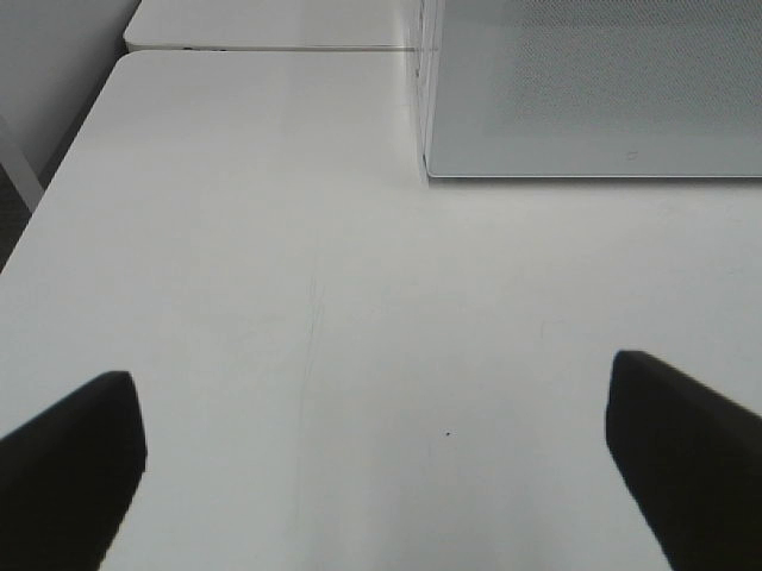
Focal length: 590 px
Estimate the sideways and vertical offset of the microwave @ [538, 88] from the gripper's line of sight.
right by 5.0in, up by 1.4in
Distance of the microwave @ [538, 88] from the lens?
about 17.8in
